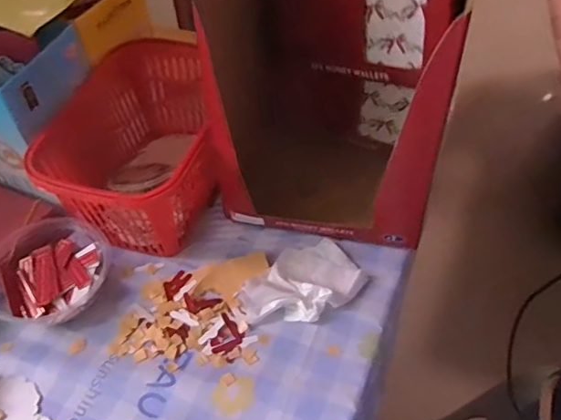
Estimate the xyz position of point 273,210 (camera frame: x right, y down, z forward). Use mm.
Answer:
(-11, 4, 687)

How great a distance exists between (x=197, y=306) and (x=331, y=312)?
124 mm

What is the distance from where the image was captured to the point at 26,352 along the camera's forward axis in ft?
1.440

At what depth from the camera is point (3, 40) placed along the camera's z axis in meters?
0.453

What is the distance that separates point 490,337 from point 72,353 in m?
0.937

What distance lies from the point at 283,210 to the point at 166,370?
311 millimetres

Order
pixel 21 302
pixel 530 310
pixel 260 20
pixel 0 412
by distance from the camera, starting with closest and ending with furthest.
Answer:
1. pixel 0 412
2. pixel 21 302
3. pixel 260 20
4. pixel 530 310

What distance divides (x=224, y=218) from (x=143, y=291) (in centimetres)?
11.7

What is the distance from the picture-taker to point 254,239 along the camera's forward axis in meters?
0.521

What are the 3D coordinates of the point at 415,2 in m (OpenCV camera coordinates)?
(0.110, -0.168, 0.437)

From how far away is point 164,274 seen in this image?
0.492 m

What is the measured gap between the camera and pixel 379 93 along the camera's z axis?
54.2cm

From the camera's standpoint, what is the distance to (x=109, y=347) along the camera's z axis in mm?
441

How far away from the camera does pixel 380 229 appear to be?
49.7cm

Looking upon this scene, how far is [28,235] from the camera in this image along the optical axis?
1.618 ft

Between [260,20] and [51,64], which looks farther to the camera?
[260,20]

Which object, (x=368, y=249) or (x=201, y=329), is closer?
(x=201, y=329)

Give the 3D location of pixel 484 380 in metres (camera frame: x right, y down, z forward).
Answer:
(0.454, 0.383, 1.106)

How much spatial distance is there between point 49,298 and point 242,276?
0.179 m

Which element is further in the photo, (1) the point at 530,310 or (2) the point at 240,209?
(1) the point at 530,310

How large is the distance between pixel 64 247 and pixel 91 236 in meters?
0.028

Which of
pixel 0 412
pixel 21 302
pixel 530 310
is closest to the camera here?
pixel 0 412

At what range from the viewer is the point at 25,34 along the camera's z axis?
44.7cm
